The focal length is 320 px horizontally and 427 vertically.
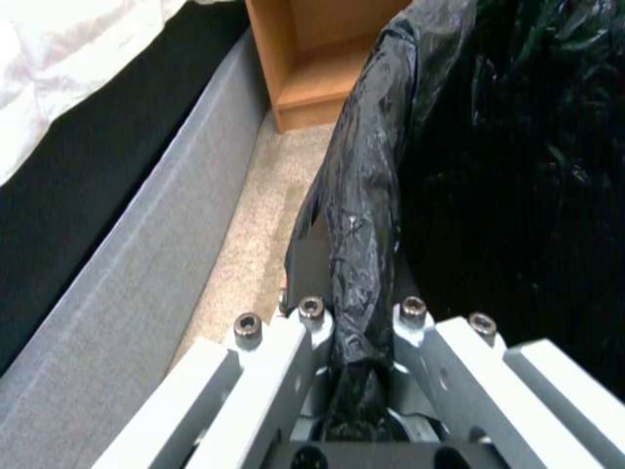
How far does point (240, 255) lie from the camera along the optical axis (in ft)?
2.17

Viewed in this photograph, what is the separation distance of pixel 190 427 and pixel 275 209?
2.162ft

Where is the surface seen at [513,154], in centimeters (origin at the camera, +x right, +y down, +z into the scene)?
(11.2, -3.3, 17.6)

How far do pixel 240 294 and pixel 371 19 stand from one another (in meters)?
0.76

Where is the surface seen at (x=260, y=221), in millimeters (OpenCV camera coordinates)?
(-117, -21, 710)

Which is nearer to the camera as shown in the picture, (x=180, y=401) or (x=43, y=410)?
(x=180, y=401)

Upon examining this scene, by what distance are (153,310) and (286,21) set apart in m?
0.74

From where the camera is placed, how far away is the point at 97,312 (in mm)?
413

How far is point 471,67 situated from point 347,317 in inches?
4.67

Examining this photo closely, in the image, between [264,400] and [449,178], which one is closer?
[264,400]

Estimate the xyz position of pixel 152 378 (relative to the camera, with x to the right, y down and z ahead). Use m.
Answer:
(-0.250, 0.169, 0.491)

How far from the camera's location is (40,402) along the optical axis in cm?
34.9

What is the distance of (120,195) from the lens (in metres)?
0.49

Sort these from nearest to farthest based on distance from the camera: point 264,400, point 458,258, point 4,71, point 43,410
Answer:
1. point 264,400
2. point 458,258
3. point 4,71
4. point 43,410

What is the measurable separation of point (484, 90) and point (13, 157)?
1.350ft

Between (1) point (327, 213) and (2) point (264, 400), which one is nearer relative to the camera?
(2) point (264, 400)

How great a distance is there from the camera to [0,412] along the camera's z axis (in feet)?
1.07

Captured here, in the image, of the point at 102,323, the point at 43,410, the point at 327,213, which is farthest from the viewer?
the point at 102,323

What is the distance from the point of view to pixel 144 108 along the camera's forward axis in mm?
535

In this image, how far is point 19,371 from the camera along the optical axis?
349 millimetres

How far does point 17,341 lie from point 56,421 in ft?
0.27

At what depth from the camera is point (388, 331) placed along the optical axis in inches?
3.56

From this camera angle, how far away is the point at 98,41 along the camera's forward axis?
1.296 feet
